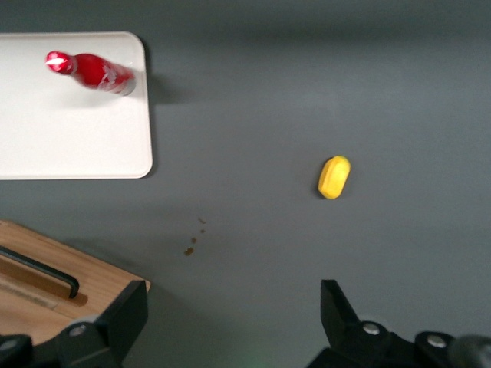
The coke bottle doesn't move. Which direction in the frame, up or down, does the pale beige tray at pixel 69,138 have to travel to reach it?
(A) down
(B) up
B

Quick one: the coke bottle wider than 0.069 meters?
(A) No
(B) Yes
A

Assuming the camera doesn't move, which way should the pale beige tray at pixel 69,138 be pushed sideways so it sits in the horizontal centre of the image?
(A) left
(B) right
B

